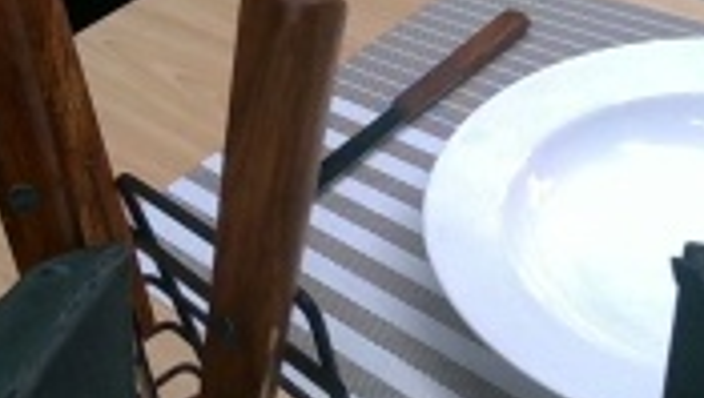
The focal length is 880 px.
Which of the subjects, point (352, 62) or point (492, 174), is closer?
point (492, 174)

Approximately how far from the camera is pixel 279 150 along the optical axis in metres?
0.130

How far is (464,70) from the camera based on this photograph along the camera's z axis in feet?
1.474

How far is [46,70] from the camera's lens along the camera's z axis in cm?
17.9

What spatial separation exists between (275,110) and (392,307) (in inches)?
8.73

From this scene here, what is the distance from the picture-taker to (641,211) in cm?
35.1

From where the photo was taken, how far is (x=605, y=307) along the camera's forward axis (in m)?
0.316

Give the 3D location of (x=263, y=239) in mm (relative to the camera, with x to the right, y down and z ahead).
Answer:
(-14, 6, 136)

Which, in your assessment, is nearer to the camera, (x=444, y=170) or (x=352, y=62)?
(x=444, y=170)

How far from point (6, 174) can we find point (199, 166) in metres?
0.255

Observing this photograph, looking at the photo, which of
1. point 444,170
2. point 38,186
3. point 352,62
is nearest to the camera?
point 38,186

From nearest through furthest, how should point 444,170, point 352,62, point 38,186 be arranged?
1. point 38,186
2. point 444,170
3. point 352,62

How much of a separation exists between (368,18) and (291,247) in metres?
0.398

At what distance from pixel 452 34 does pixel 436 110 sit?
2.84 inches

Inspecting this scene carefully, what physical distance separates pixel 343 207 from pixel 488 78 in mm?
115

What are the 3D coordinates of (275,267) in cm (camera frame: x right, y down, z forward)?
(-1.2, 1.1, 13.7)

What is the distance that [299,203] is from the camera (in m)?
0.134

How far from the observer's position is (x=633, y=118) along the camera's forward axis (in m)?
0.376

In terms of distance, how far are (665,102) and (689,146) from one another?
0.021 meters

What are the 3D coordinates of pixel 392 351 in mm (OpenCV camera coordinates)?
(15, 57, 324)

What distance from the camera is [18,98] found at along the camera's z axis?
0.171 m

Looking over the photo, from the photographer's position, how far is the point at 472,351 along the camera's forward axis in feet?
1.046
